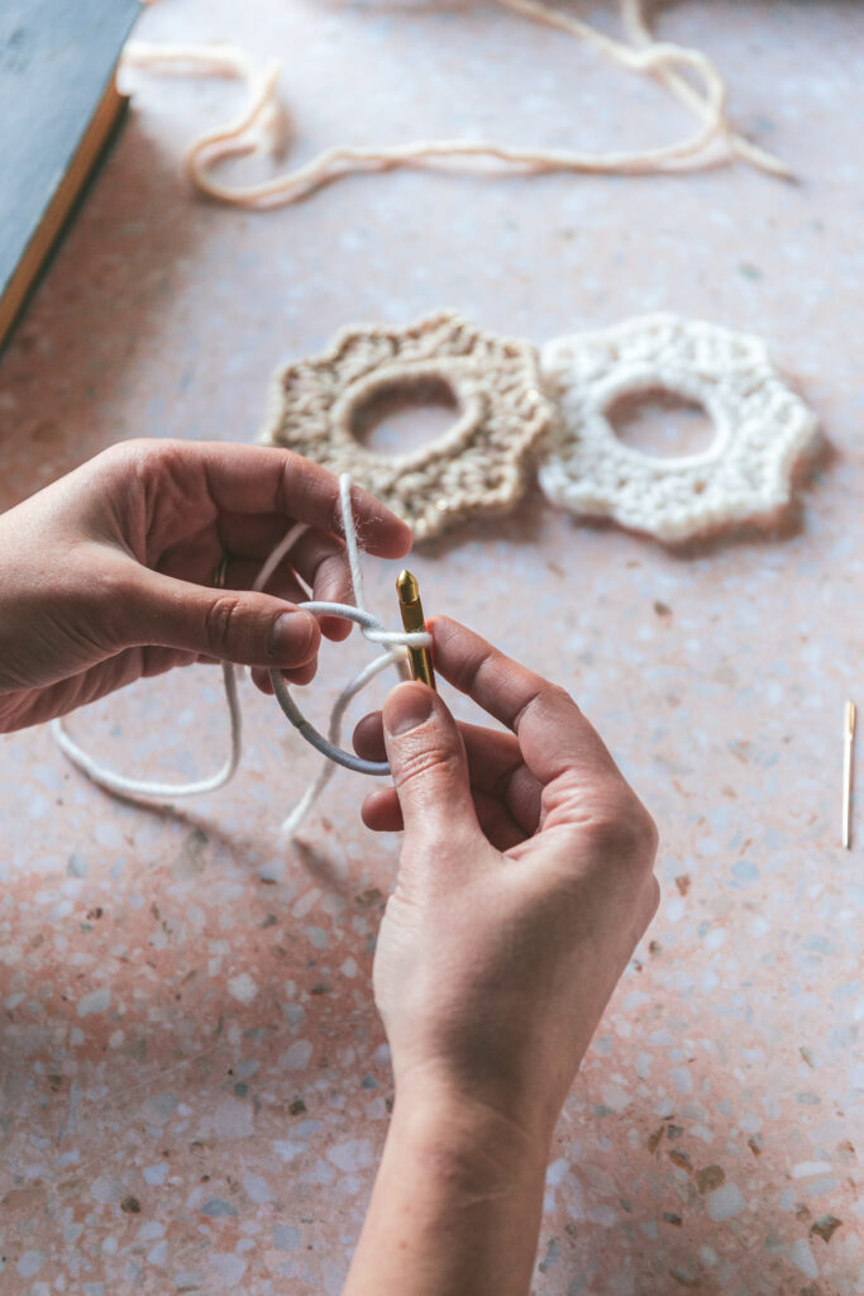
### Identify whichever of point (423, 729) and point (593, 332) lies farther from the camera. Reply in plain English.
Given point (423, 729) and point (593, 332), the farther one from the lens is point (593, 332).

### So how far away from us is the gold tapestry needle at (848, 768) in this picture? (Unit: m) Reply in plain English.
The z-distance from the camera to the gold tapestry needle at (848, 768) is 0.549 meters.

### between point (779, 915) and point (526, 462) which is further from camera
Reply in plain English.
Depth comparison of point (779, 915) and point (526, 462): the farther is point (526, 462).

